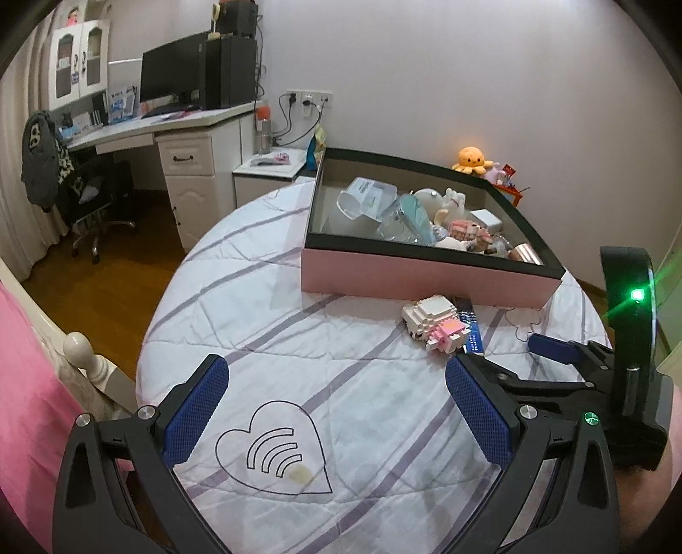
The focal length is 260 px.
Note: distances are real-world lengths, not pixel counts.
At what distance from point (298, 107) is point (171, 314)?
1348 millimetres

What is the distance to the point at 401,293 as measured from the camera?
22.4cm

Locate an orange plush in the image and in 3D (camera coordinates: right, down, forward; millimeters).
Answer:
(471, 158), at (653, -584, 1035)

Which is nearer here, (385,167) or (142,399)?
(142,399)

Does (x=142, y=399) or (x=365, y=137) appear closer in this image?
(x=142, y=399)

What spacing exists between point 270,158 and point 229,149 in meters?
0.198

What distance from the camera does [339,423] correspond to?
14.4 centimetres

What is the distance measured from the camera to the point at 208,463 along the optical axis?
11.3 centimetres

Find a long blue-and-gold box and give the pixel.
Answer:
(471, 328)

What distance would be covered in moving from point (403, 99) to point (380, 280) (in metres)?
1.266

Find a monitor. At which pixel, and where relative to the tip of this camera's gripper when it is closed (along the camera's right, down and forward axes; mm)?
(171, 85), offset (-914, -1122, 810)

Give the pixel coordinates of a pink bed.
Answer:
(26, 384)

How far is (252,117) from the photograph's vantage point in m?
1.088

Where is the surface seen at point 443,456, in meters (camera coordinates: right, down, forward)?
(0.069, 0.112, 0.129)

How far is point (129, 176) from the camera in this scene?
122.6 cm

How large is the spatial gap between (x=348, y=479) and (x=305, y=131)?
145.9 centimetres

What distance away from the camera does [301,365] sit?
171 millimetres

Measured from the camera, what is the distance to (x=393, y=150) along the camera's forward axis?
1248 millimetres

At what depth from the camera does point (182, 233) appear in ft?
3.869

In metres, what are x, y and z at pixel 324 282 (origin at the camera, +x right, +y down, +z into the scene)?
(-0.009, 0.002, 0.217)
